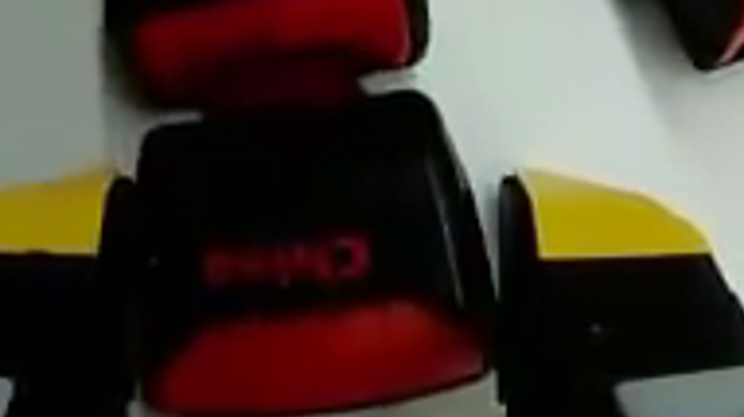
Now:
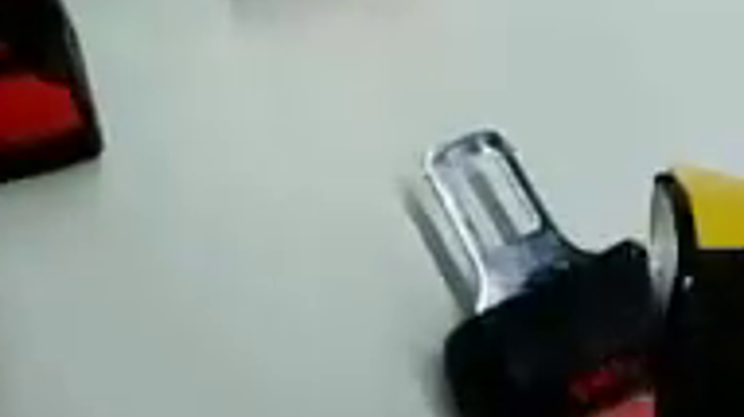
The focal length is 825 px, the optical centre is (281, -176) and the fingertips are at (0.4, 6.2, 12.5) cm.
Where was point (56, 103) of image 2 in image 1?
[448, 346]
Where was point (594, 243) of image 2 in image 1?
out of view
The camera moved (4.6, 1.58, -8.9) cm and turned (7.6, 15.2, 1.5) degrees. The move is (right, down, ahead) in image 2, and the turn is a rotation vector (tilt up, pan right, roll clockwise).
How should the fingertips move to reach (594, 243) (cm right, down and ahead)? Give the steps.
Match in image 1: out of view, so can't triangulate
Estimated depth ~ 16.5 cm
Right of the camera ~ 7.3 cm
Down from the camera ~ 9.8 cm
Offset = (right, down, depth) - fingertips = (7.3, 9.8, 16.5) - (0.4, 6.2, 12.5) = (6.9, 3.6, 4.0) cm
Between the fingers? no
